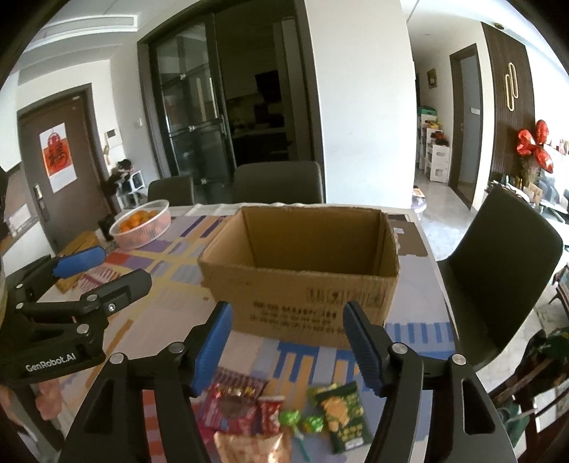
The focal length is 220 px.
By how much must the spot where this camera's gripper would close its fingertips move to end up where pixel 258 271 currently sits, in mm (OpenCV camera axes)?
(-32, -10, 96)

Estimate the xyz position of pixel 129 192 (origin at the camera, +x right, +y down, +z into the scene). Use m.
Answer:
(-1.621, -0.535, 1.768)

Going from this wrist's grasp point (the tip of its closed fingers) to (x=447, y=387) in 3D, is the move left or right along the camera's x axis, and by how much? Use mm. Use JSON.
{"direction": "right", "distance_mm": 58}

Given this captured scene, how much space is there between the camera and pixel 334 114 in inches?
44.28

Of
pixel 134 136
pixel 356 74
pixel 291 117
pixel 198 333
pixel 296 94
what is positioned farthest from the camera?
pixel 134 136

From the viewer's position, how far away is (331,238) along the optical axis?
345 mm

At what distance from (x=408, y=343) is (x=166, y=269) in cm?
54.4

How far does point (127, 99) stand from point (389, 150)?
2.38m

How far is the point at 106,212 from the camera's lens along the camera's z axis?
1.81 m

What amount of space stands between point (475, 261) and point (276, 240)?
649mm

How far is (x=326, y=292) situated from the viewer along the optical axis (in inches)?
8.55

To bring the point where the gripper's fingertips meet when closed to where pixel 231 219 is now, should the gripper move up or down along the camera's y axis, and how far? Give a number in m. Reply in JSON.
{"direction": "up", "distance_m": 0.075}

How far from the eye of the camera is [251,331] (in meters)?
0.32

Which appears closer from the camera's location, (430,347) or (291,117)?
(430,347)

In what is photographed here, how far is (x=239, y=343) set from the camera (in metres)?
0.31

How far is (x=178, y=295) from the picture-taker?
415mm

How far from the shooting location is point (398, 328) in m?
0.29

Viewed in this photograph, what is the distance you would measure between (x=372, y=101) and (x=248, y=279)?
1283mm

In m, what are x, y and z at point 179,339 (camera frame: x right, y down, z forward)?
(-0.188, 0.163, 0.322)

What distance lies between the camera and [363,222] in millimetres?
314

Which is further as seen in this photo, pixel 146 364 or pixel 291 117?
pixel 291 117

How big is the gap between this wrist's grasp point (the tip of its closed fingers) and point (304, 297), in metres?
0.10

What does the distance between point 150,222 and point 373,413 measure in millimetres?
737

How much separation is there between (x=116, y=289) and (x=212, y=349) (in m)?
0.07

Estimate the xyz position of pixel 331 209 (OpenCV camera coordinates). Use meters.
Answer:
(0.065, -0.053, 0.321)

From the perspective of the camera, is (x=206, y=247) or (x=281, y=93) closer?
(x=206, y=247)

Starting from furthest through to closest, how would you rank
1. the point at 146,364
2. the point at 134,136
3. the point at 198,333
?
the point at 134,136 → the point at 198,333 → the point at 146,364
